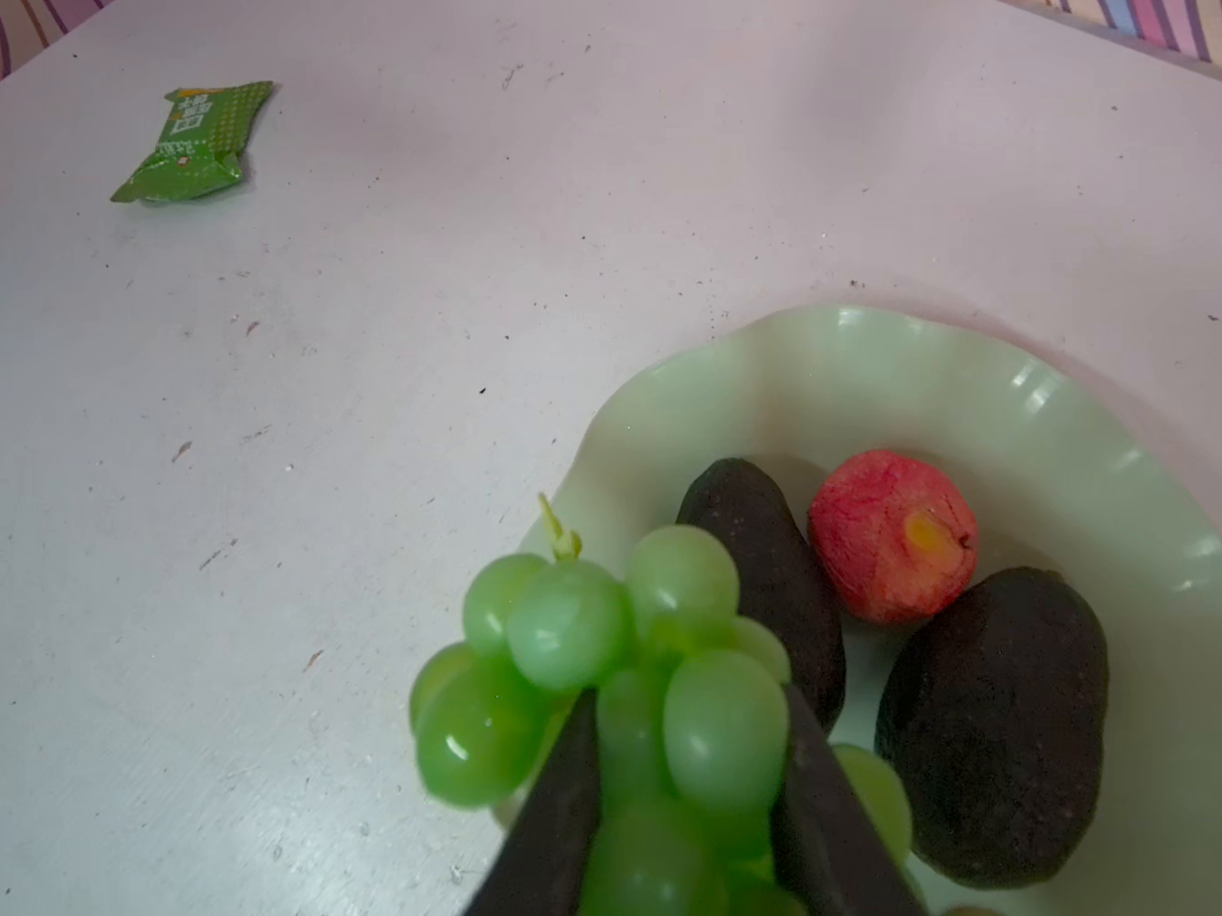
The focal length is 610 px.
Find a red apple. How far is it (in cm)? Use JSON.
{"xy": [890, 547], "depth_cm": 20.1}
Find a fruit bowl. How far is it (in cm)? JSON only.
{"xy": [881, 337], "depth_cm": 22.4}
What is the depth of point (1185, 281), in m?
0.291
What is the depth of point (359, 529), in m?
0.270
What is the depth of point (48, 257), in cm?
34.6
